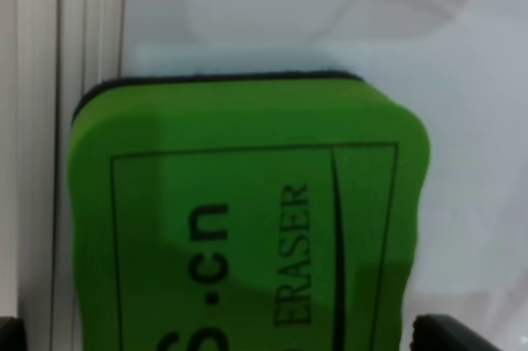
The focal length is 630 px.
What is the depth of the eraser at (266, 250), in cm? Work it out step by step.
Real size ≈ 5.7 cm
Edge pixels: (72, 250), (414, 250)
Size in the image = 414 − 72 = 342 px
Distance from the camera = focal length × real size / size in the image = 630 × 5.7 / 342 = 10.5 cm
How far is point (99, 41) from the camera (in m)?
0.106
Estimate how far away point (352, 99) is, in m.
0.099
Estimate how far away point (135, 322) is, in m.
0.106
